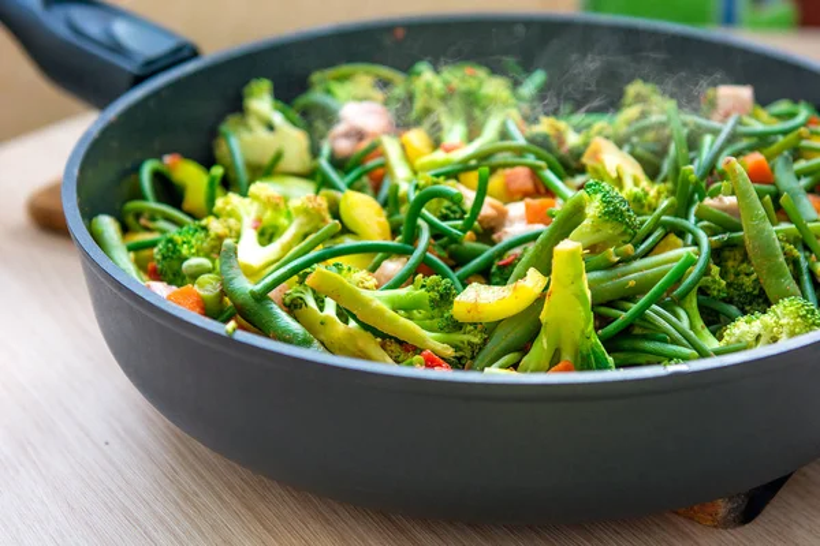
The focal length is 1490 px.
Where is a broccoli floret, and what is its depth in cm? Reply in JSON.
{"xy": [405, 313], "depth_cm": 48.5}
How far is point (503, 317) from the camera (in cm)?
46.5
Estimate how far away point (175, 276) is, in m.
0.534
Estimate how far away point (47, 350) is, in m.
0.594
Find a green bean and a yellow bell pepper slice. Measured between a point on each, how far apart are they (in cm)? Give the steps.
Green bean: pixel (343, 251), depth ~ 49.7 cm
Yellow bell pepper slice: pixel (498, 299), depth ~ 46.2 cm
Gap in the image plane ~ 5.2 cm
Depth gap = 49.7 - 46.2 = 3.5 cm
Distance = sqrt(gap in the image plane**2 + depth gap**2) = sqrt(5.2**2 + 3.5**2) = 6.3 cm
